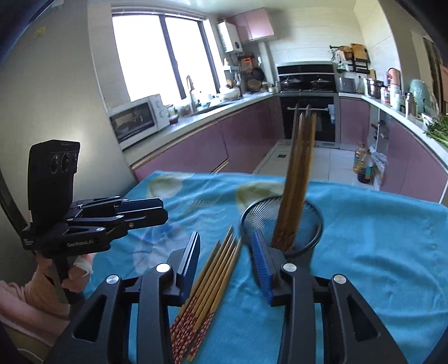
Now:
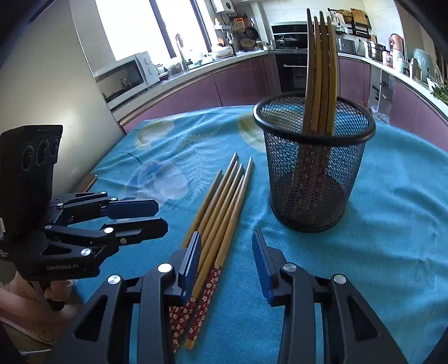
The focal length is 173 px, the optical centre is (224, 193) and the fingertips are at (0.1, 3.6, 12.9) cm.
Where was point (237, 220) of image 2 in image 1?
[227, 282]
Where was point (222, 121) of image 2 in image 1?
[223, 191]
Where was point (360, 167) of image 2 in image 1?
[327, 239]
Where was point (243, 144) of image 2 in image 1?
[238, 216]
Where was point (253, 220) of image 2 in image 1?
[238, 282]
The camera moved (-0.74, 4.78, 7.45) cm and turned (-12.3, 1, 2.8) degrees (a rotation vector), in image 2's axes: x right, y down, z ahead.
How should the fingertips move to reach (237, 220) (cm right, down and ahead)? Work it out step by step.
Same point in image 1: (227, 282)
Lens distortion: too large to triangulate
Depth by eye ≈ 16.9 cm
Right of the camera = (x − centre x) × depth / focal length = (237 − 224) × 16.9 / 173 = 1.3 cm
Down from the camera = (y − centre y) × depth / focal length = (220 − 193) × 16.9 / 173 = 2.6 cm
Offset = (right, down, depth) − fingertips = (1.3, 2.6, 16.9) − (0.1, 3.6, 12.9) = (1.2, -1.0, 4.0) cm
Is that point where the fingertips would close? no
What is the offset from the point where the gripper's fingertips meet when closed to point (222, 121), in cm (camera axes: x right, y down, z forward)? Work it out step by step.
Same point in image 1: (223, 191)
Lens distortion: too large to triangulate
Depth by eye ≈ 30.8 cm
Right of the camera ≈ -0.4 cm
Down from the camera ≈ -13.7 cm
Offset = (right, down, depth) − fingertips = (-0.4, -13.7, 30.8) − (0.1, 3.6, 12.9) = (-0.5, -17.3, 17.9) cm
Is that point where the fingertips would close? no
